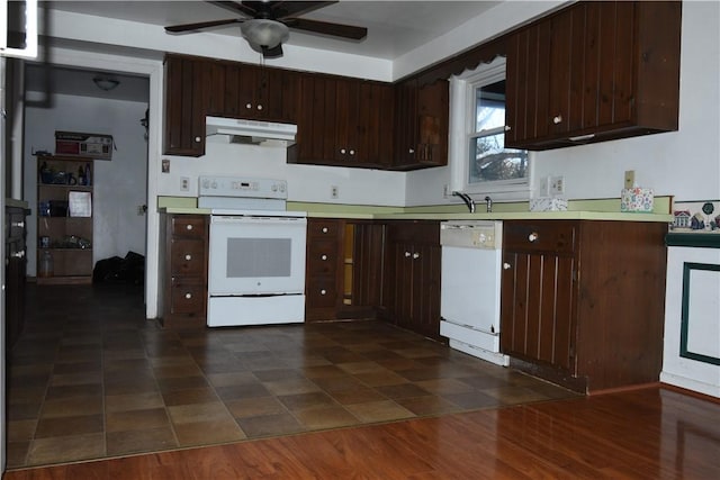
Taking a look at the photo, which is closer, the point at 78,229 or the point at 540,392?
the point at 540,392

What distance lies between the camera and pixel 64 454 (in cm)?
200

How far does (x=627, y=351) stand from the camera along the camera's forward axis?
3.00 meters

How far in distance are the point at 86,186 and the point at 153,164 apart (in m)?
3.44

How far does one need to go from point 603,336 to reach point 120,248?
6698mm

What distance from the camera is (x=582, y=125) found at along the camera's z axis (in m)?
3.29

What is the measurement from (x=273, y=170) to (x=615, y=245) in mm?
3166

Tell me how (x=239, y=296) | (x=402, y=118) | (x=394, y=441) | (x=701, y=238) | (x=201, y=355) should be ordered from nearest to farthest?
(x=394, y=441)
(x=701, y=238)
(x=201, y=355)
(x=239, y=296)
(x=402, y=118)

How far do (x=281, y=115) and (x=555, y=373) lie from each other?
3121mm

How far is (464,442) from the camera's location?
7.24 feet

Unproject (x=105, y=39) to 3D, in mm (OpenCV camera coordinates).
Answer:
(-1968, -1547, 4523)

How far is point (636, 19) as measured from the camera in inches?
117

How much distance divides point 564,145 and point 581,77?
0.54m

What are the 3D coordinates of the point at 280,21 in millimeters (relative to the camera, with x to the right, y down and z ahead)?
(-481, -1324, 3553)

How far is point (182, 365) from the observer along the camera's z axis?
3.26 m

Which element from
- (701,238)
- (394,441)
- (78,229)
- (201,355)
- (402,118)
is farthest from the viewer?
(78,229)

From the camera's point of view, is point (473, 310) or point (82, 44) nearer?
point (473, 310)

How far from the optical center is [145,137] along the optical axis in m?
7.86

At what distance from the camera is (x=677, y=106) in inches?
121

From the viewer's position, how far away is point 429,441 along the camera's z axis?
7.25ft

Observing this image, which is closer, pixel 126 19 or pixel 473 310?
pixel 473 310

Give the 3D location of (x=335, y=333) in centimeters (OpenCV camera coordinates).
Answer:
(-18, 69, 434)

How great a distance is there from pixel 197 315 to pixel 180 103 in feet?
5.54
